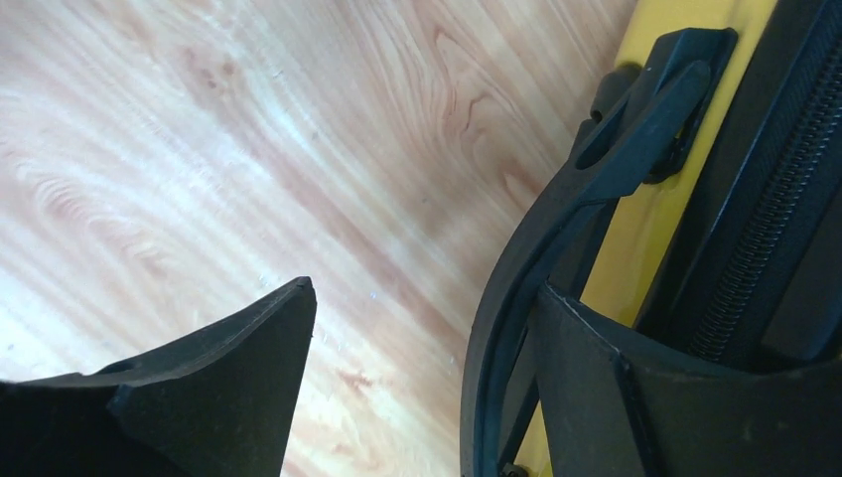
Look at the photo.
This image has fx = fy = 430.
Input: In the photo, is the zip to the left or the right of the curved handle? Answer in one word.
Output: Right
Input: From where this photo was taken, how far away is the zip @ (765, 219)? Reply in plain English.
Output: 11.3 cm from the camera.
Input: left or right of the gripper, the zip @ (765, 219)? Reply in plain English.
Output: My answer: right.
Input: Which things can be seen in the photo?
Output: A yellow and black case with a dark handle and a zip, a wood-grain surface, and two black gripper fingers.
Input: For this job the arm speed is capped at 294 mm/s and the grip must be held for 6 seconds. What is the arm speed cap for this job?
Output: 294 mm/s
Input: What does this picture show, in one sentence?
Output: A robot gripper's black fingers are close to the curved handle of a yellow and black case on a wood-grain surface.
